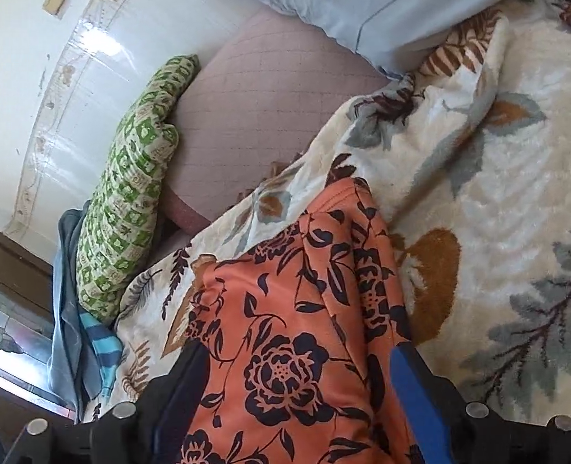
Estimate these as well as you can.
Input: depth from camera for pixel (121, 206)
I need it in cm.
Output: About 57.6 centimetres from the camera.
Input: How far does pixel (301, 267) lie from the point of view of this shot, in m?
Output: 0.219 metres from the camera.
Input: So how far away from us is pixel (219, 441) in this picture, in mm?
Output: Depth: 207 millimetres.
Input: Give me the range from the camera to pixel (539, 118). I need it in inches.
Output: I'd estimate 7.5 inches.
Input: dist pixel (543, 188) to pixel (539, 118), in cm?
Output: Somewhere around 7.2 centimetres.
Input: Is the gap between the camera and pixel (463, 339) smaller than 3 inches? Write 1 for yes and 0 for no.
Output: 0
